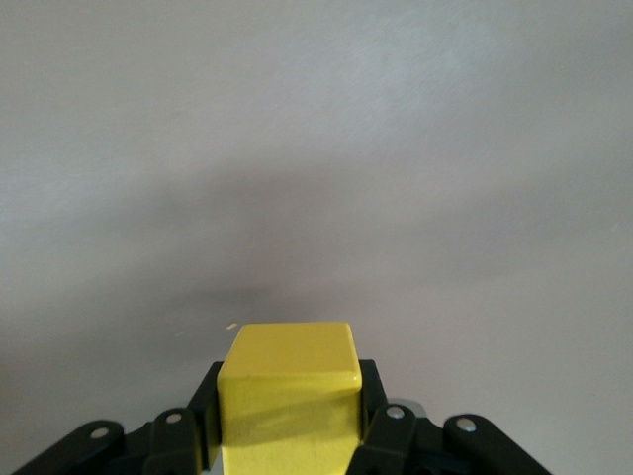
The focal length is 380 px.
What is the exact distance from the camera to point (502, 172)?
0.288 m

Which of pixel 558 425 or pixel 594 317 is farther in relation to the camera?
pixel 558 425

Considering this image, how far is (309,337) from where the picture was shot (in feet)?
0.529

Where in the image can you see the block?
(289, 391)

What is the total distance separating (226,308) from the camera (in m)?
0.316

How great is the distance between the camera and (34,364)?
32.9 cm

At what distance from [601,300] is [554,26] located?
0.219m

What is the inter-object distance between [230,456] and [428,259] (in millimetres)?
219

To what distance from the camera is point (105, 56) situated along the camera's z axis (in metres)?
0.263

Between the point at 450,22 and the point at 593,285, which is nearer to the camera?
the point at 450,22

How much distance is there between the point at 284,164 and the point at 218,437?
0.197 meters

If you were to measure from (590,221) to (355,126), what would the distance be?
201mm

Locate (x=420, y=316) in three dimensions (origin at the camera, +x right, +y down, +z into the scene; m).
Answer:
(0.085, 0.065, 0.320)

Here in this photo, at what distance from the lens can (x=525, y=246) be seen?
30.4 centimetres

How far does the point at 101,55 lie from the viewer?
0.263 m

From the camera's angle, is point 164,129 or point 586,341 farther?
point 586,341

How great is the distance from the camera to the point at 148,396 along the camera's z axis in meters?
0.339

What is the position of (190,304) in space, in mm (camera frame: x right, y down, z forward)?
(-106, 54, 315)
